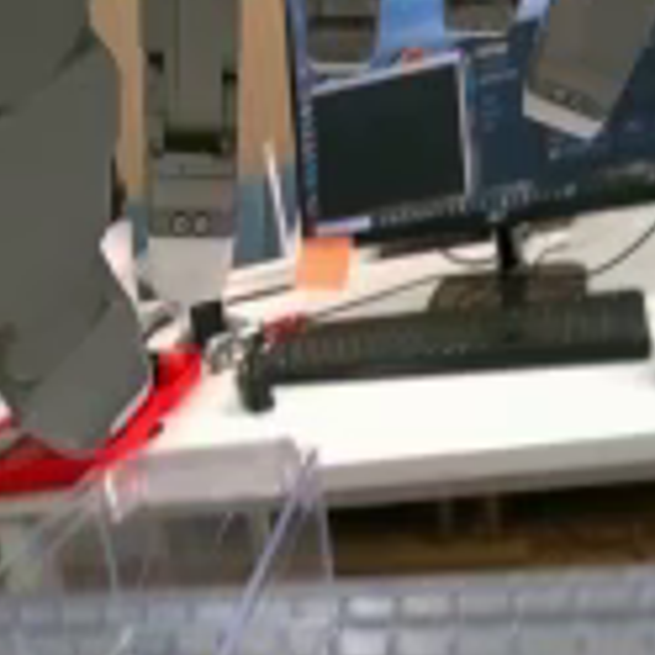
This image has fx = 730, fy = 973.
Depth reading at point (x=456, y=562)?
Approximately 75.2 in.
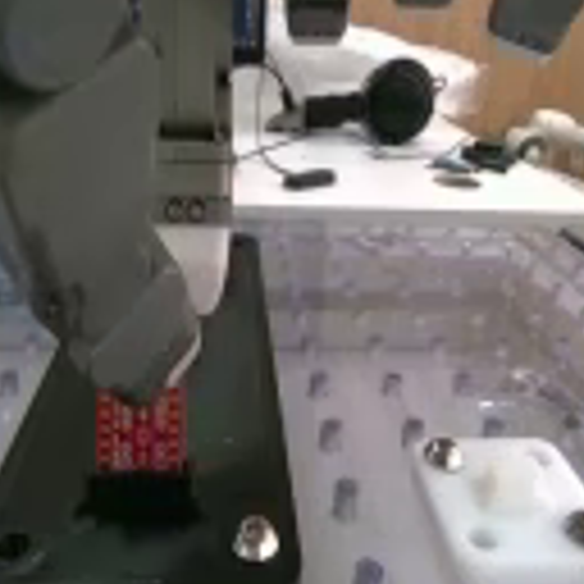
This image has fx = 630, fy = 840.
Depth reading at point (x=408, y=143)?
Approximately 37.9 in.
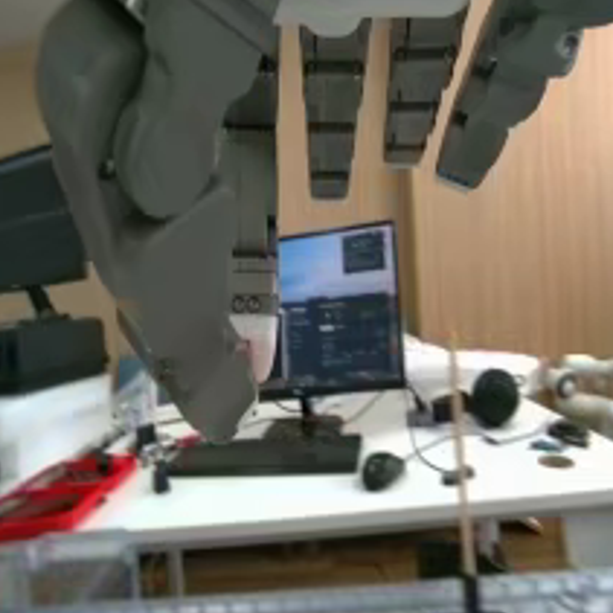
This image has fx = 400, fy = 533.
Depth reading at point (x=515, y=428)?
Approximately 35.7 in.
